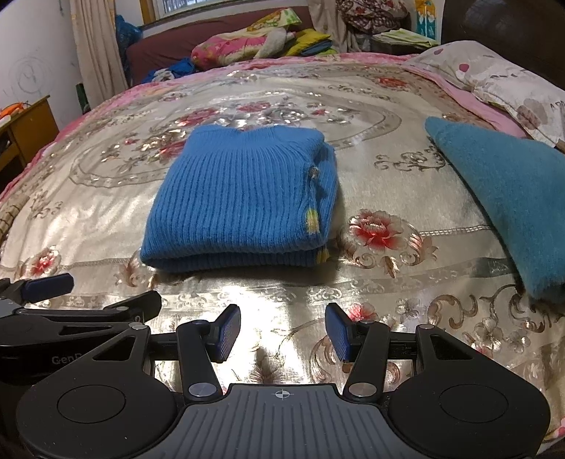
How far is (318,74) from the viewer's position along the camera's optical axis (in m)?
0.751

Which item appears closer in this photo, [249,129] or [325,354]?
[325,354]

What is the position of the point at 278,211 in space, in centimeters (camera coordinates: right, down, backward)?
(-0.3, -1.4, -21.0)

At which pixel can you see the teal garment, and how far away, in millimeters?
(512, 206), 192 millimeters

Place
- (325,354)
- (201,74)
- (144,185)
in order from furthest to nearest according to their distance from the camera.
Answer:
(201,74)
(144,185)
(325,354)

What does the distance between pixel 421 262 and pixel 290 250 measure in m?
0.120

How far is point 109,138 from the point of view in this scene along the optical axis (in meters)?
0.555

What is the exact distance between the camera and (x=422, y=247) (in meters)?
0.232

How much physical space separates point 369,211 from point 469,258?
0.370ft

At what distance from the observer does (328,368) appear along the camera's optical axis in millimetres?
164

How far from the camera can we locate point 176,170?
0.847 ft

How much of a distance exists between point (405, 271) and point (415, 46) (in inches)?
60.46

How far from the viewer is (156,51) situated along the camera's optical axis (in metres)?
1.757

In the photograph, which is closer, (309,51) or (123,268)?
(123,268)

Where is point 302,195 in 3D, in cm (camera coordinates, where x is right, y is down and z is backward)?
(1.5, -2.6, -20.7)

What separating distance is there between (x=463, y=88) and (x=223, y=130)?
680mm

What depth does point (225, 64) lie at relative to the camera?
1.540 metres

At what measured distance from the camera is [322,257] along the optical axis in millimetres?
215
